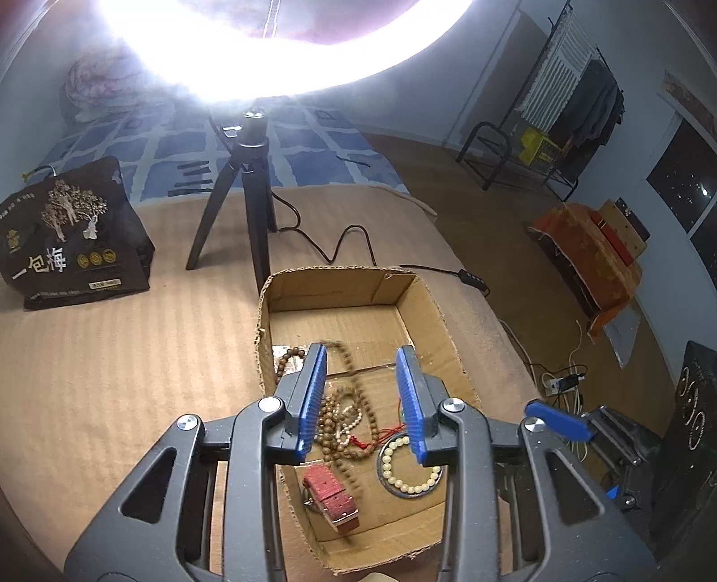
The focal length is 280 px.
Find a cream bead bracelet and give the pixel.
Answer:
[410, 470]

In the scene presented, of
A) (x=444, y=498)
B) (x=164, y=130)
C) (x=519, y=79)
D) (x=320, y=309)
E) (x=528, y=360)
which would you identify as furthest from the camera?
(x=519, y=79)

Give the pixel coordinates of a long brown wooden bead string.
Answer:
(333, 421)

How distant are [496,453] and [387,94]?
1794 mm

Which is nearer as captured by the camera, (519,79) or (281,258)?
(281,258)

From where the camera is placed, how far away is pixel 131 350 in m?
0.21

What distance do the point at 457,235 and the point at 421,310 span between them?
0.94 metres

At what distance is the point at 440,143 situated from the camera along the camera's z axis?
6.015 ft

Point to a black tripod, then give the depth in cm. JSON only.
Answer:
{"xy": [250, 193], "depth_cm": 21.9}

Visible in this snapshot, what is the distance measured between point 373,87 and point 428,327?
1.59 meters

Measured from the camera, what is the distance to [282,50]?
0.13 meters

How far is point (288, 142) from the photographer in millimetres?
561

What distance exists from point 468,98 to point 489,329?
1896 mm

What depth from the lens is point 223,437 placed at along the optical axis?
6.6cm

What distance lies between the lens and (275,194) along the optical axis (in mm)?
409

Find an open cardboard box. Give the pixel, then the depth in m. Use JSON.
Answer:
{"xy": [430, 309], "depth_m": 0.284}

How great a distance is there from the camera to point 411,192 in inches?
49.11

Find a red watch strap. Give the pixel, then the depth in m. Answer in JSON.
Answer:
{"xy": [331, 495], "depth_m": 0.144}

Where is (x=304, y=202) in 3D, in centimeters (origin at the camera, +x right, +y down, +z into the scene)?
(-8.6, -12.7, 41.8)

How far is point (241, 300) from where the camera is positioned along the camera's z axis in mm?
287

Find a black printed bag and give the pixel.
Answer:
(66,233)

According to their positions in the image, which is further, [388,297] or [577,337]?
[577,337]

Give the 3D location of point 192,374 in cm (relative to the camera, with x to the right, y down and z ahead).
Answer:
(-16.0, 8.9, 22.0)
